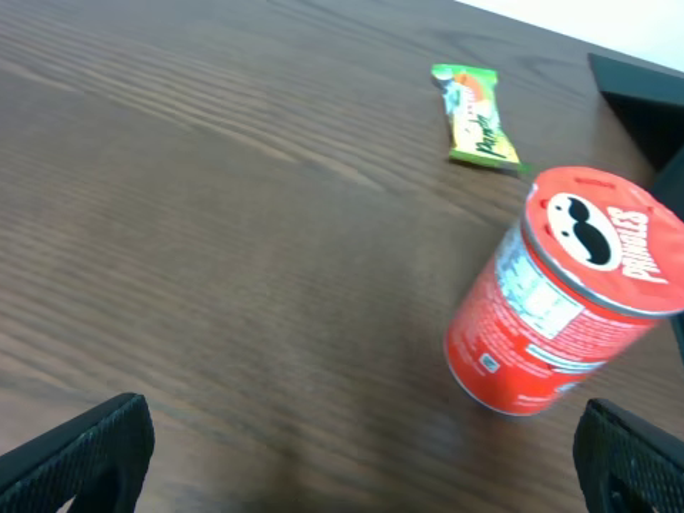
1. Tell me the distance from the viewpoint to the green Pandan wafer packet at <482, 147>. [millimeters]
328 mm
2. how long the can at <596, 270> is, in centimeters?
11.5 cm
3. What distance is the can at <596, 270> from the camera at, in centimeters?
16.1 cm
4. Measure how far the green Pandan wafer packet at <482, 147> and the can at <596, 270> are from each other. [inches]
7.4 in
